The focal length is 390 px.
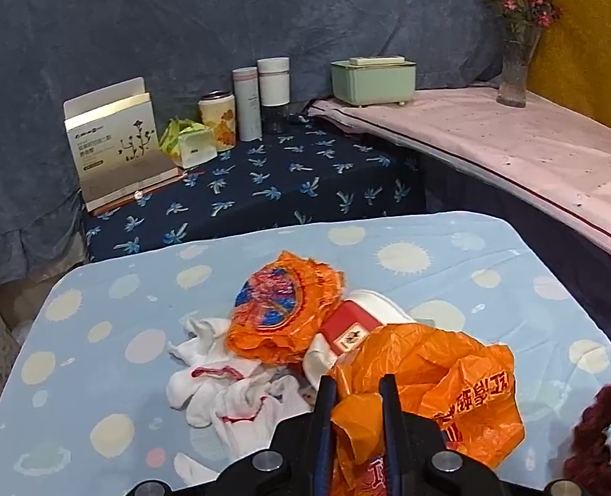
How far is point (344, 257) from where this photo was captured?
0.464 metres

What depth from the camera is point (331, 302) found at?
32.1cm

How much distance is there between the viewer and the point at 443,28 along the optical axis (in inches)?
40.32

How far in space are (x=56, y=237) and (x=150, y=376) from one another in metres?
0.660

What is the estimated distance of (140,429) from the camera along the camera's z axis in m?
0.289

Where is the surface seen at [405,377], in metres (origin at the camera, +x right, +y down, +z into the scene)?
(0.039, 0.052, 0.146)

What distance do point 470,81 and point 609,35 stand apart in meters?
0.533

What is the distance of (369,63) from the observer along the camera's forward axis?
34.20 inches

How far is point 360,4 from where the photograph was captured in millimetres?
914

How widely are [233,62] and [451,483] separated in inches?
39.40

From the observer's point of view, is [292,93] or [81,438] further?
[292,93]

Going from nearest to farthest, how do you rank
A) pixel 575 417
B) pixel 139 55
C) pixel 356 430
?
pixel 356 430 < pixel 575 417 < pixel 139 55

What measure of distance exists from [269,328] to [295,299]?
37 millimetres

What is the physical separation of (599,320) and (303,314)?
2.177 feet

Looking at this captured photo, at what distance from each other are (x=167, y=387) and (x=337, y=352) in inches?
5.99

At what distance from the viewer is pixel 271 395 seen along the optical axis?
0.283m

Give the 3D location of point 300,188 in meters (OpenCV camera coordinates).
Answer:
(-0.011, -0.110, 0.717)

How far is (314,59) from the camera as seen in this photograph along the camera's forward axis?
3.194ft

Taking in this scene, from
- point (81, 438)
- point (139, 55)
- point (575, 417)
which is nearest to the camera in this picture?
point (575, 417)

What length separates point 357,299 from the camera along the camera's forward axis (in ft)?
1.065

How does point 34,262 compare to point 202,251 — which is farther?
point 34,262

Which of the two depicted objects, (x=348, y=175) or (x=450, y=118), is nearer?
(x=348, y=175)

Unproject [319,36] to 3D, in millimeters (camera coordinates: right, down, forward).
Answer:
(20, -570, 938)
